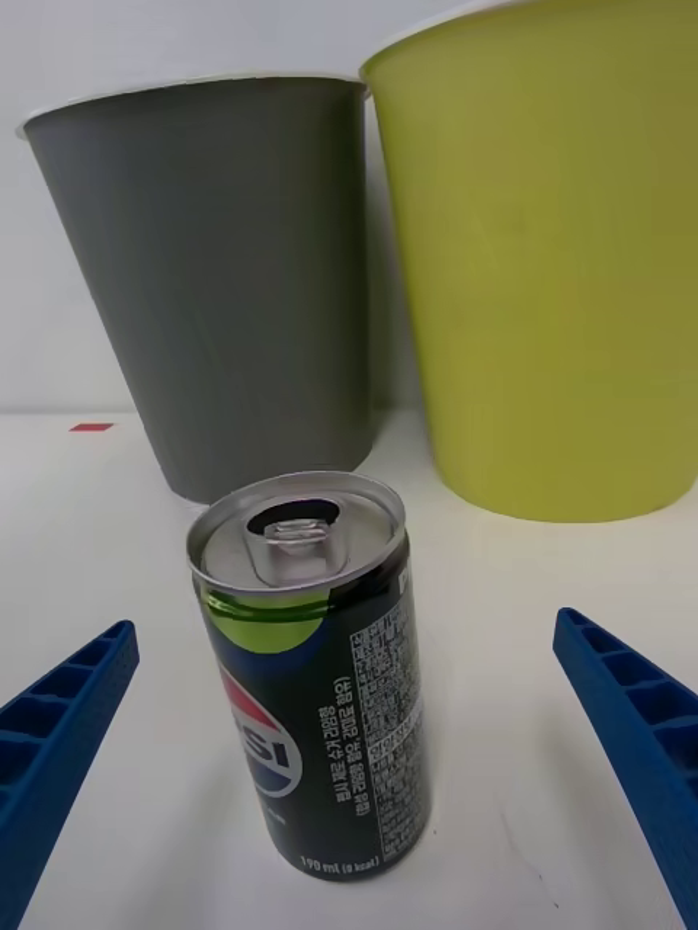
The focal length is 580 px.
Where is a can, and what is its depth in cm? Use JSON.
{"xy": [309, 615], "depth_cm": 11.6}
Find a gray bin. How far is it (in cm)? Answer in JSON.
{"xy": [229, 263], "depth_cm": 29.4}
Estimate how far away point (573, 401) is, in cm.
27.1
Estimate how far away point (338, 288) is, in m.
0.333
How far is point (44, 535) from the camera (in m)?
0.368
